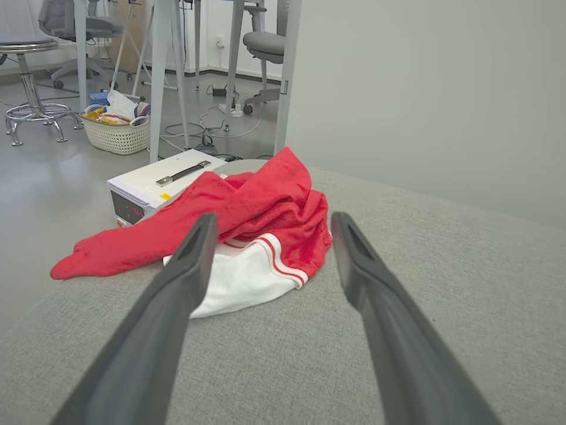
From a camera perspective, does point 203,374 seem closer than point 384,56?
Yes

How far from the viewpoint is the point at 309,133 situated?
748 millimetres

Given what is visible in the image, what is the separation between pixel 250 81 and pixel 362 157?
7.630ft

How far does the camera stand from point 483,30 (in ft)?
1.691

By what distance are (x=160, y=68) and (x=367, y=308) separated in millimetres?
1113

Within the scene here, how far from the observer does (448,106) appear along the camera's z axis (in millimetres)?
600

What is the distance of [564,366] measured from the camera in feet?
0.785

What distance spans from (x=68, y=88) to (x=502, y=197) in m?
2.588

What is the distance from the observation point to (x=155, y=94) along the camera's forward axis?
99.7 cm

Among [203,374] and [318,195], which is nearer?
[203,374]

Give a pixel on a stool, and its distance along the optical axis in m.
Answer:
(26, 47), 1.069 m

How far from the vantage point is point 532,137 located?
57.3 centimetres

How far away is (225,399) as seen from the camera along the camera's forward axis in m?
0.201

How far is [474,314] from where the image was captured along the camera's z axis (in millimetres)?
274

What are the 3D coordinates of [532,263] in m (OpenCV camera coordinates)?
(0.288, 0.059, 0.345)

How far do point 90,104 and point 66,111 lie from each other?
14.1cm

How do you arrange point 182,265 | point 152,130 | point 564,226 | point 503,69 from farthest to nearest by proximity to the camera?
point 152,130, point 564,226, point 503,69, point 182,265

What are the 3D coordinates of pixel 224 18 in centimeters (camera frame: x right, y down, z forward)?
(-54.6, -183.7, 259.8)

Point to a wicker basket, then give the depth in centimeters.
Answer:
(117, 133), 117.4 centimeters
